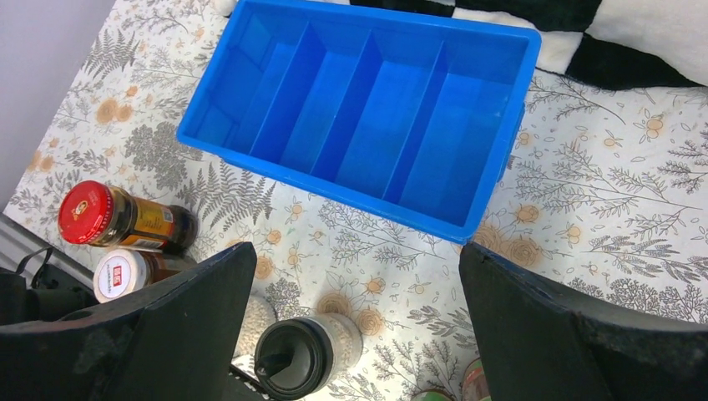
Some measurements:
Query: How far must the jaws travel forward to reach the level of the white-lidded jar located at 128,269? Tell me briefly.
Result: Looks like 4.2 inches.
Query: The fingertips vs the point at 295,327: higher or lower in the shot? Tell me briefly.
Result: In the shot, the fingertips appear higher than the point at 295,327.
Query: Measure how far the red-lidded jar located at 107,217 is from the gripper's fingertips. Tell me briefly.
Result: Around 12.7 inches, I'd say.
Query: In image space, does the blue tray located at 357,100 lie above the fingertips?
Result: Yes.
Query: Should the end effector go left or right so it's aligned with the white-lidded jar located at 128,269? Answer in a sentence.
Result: For the white-lidded jar located at 128,269, it's left.
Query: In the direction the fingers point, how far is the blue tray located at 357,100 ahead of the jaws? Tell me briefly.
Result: Still 11.0 inches.
